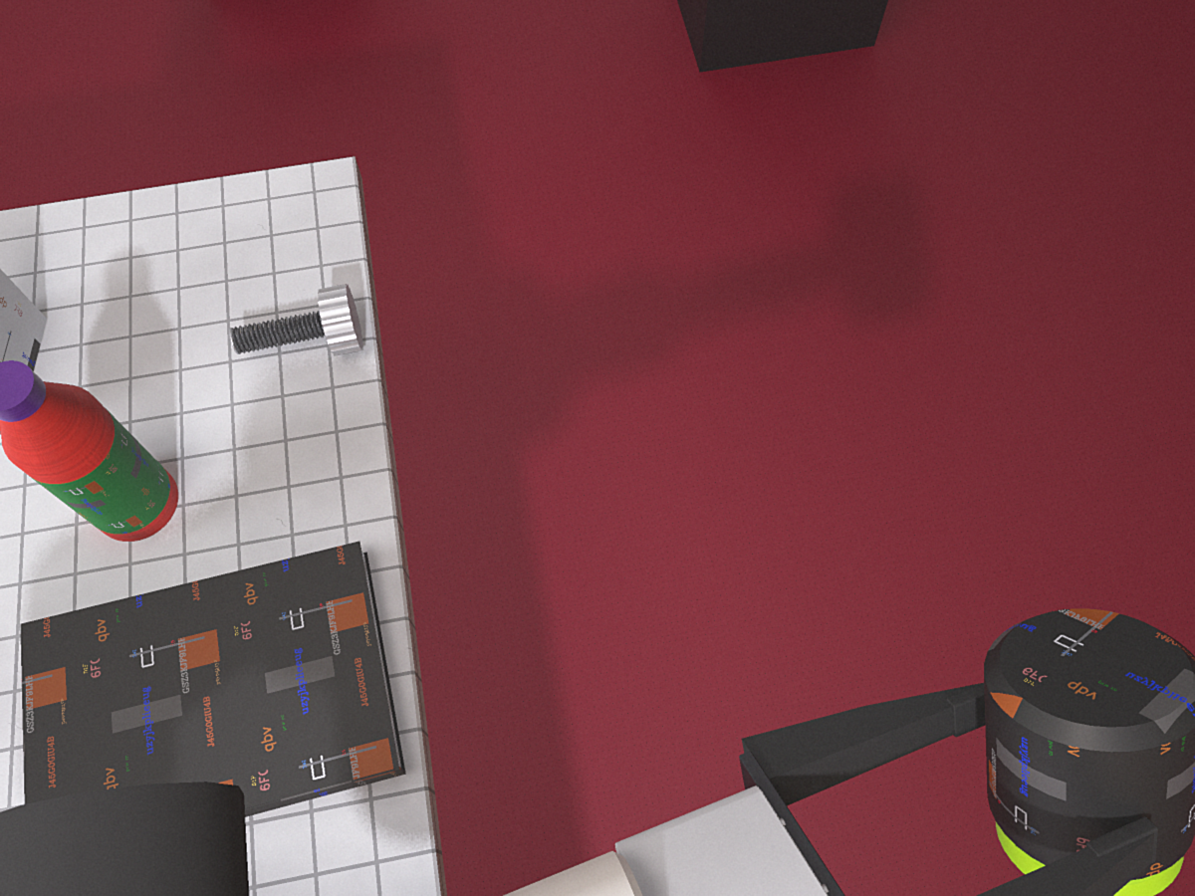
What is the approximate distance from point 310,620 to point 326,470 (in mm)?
113

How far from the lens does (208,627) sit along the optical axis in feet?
2.050

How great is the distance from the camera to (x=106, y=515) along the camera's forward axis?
0.630 m

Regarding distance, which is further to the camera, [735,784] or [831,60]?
[831,60]

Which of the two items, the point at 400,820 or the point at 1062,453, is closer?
the point at 400,820

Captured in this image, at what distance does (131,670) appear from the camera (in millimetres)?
614

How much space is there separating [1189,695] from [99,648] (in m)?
0.577

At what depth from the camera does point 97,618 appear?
24.72 inches

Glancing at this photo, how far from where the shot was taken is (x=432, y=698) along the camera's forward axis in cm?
136.7

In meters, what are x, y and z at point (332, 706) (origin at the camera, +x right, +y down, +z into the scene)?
(-0.158, 0.153, 0.604)

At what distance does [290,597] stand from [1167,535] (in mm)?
1302

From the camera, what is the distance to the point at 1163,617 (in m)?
1.406

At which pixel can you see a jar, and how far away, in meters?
(1089, 738), 0.367 meters

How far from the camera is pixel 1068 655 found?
1.312 feet

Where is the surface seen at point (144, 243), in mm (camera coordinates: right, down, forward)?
(-344, -155, 773)

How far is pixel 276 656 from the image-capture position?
2.025 ft

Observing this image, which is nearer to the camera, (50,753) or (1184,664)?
(1184,664)

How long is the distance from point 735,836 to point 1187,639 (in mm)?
1253

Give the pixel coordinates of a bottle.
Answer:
(83,455)
